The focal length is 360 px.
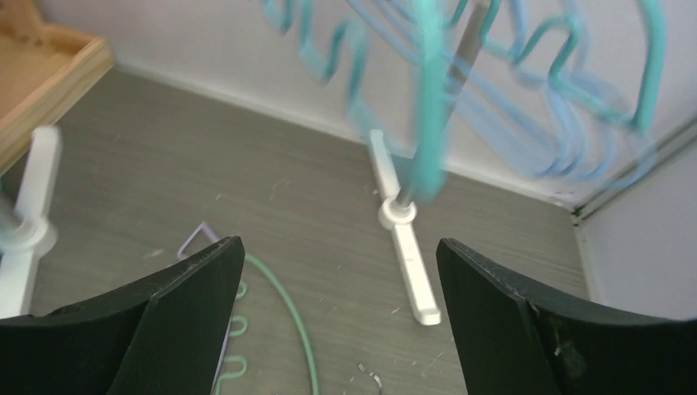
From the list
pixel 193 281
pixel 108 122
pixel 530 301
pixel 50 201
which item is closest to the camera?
pixel 530 301

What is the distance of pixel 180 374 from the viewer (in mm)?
92

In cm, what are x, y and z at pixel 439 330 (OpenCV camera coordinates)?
(12.9, 18.8, 50.3)

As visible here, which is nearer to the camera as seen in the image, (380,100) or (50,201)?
(50,201)

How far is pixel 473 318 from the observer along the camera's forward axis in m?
0.108

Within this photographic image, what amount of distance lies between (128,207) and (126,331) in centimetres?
51.7

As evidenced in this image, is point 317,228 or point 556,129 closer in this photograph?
point 317,228

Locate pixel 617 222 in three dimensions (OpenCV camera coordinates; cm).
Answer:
(48.7, 4.5, 64.7)

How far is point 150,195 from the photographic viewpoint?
527 millimetres

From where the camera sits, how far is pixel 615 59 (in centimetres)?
51.4

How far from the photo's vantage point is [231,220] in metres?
0.533

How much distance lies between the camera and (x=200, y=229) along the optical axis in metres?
0.513

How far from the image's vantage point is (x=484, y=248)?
0.607m

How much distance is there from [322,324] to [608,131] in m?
0.555

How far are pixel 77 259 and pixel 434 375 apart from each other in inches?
19.15

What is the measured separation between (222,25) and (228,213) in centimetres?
31.9

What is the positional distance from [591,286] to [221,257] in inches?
26.98

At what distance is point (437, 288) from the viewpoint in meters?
0.542

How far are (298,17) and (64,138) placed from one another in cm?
41.4

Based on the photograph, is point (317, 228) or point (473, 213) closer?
point (317, 228)

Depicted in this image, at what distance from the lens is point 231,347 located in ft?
1.415

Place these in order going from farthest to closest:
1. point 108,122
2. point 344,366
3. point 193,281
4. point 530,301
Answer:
1. point 108,122
2. point 344,366
3. point 193,281
4. point 530,301

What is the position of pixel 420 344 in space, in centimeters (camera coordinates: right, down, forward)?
(9.8, 20.0, 48.5)
